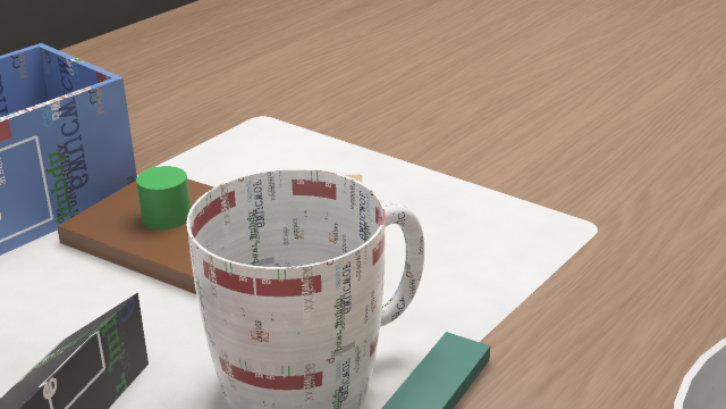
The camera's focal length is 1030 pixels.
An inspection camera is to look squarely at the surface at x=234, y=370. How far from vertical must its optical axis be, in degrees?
83
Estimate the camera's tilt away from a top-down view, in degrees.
60
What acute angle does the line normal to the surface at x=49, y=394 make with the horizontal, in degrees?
0
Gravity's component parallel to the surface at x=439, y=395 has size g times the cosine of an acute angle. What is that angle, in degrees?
90
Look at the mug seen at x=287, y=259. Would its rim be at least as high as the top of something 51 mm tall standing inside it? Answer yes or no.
Yes.
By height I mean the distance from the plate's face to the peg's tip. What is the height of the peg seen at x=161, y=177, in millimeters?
28
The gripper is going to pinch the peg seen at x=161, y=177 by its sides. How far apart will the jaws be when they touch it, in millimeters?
31
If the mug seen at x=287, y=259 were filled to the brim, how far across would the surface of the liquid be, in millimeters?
88
